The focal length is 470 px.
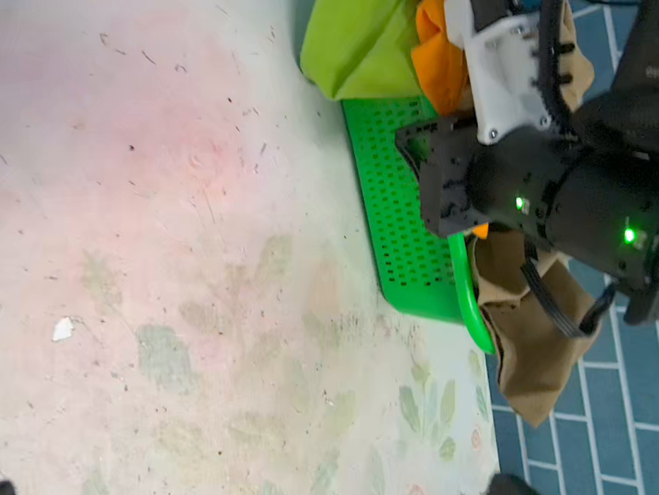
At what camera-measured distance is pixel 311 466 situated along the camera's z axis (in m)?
0.38

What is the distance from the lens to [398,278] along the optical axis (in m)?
0.46

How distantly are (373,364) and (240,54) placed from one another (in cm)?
28.3

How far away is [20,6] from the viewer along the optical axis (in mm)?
222

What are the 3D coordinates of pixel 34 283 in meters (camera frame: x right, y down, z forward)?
(-0.150, 0.017, 0.220)

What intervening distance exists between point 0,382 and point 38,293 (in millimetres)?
42

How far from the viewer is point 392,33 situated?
14.46 inches

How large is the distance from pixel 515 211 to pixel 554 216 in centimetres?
2.4

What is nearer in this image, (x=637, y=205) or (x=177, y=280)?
(x=637, y=205)

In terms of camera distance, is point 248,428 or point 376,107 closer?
point 248,428

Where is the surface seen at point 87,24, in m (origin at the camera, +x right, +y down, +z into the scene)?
(-0.142, -0.122, 0.252)

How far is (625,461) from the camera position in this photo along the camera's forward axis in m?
0.66

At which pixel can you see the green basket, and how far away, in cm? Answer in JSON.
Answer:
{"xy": [399, 202], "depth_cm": 44.3}

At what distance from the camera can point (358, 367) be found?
1.450 feet

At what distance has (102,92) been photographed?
0.843 ft

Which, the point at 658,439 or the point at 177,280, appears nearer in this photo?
the point at 177,280

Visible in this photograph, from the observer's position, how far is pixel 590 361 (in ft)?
2.19

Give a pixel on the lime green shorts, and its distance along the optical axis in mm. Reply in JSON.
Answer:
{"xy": [361, 3], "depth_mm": 373}

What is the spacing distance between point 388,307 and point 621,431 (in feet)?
1.20
